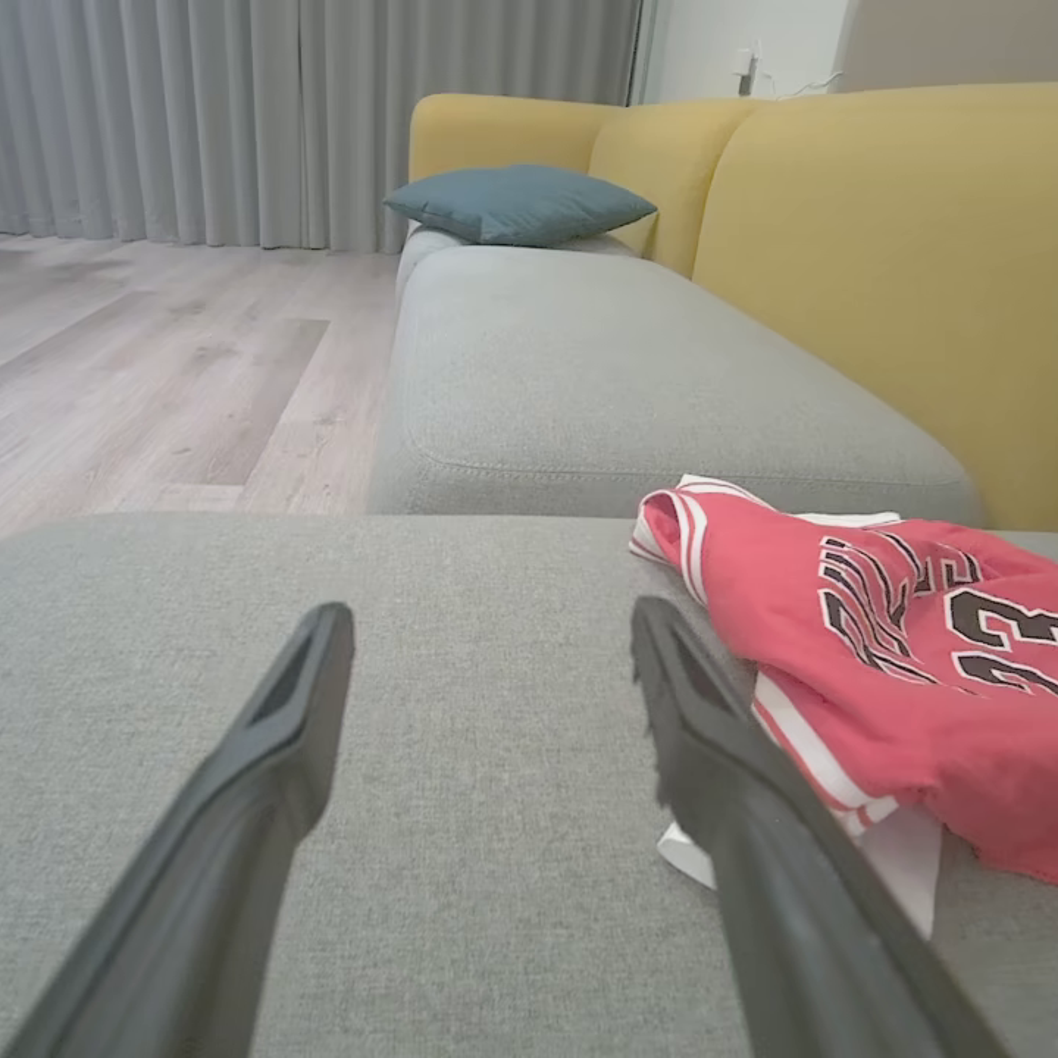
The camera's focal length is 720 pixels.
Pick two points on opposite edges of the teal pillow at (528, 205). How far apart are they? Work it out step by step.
True size ~ 63.2 cm
Endpoints: (388, 205), (654, 205)
Apparent size = 654 - 388 = 266 px
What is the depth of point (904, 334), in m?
0.823
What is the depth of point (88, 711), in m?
0.272
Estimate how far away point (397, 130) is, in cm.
319.5
